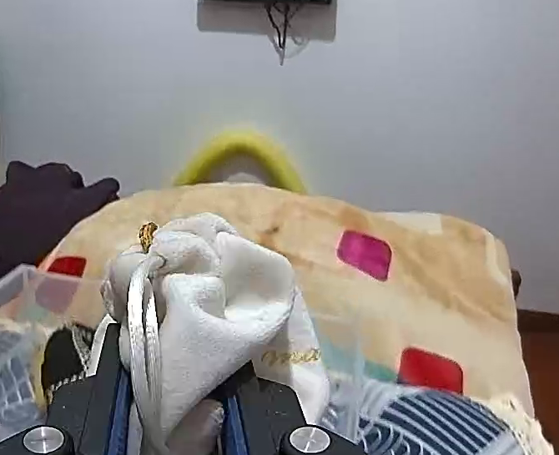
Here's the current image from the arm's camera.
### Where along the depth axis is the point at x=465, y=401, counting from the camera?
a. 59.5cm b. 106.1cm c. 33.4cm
c

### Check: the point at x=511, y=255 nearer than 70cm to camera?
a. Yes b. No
b

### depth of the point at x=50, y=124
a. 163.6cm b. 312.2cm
a

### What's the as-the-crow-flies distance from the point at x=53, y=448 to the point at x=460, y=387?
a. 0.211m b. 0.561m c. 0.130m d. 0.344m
b

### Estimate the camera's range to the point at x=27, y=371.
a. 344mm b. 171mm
a

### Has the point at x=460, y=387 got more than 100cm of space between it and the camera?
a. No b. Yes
a

